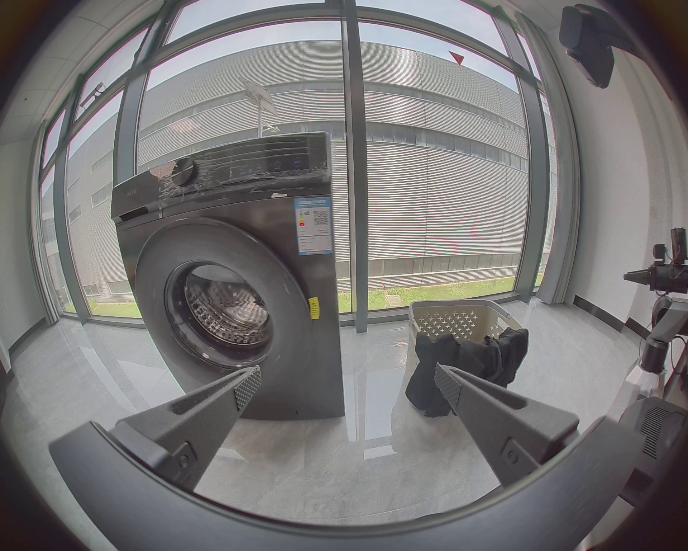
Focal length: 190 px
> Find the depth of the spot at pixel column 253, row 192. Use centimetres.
30.5cm
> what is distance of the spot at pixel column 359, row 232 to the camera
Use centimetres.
87.1cm
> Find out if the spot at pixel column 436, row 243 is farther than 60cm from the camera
Yes
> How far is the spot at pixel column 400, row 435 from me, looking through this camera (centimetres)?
49.1cm
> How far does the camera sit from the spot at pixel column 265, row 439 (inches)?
18.7in
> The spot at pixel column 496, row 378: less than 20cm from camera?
No
